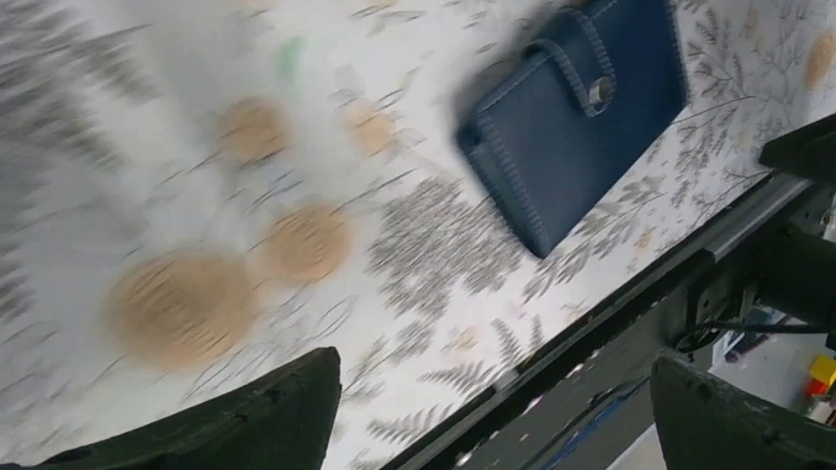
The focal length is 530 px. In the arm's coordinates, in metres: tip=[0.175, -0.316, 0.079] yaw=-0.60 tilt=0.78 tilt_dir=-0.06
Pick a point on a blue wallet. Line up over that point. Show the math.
Blue wallet: pixel (565, 125)
Spot straight below the gripper: (369, 274)
Offset right in the picture ≈ 0.080 m
Offset up in the picture ≈ 0.046 m
Picture right, in the arm's axes = (cos(yaw), sin(yaw)) = (cos(-0.60), sin(-0.60)) = (0.825, -0.565)
Picture up, in the arm's axes = (-sin(yaw), cos(yaw)) = (0.565, 0.825)
Move = offset right · picture right + offset up · picture up = 0.080 · (0.825, -0.565) + 0.046 · (0.565, 0.825) = (0.092, -0.007) m
New position = tip + move = (0.175, -0.316) + (0.092, -0.007) = (0.267, -0.323) m
Distance to move = √(0.092² + (-0.007)²) = 0.092 m
Lined up already (within 0.02 m)? 0.092 ≥ 0.02, so no
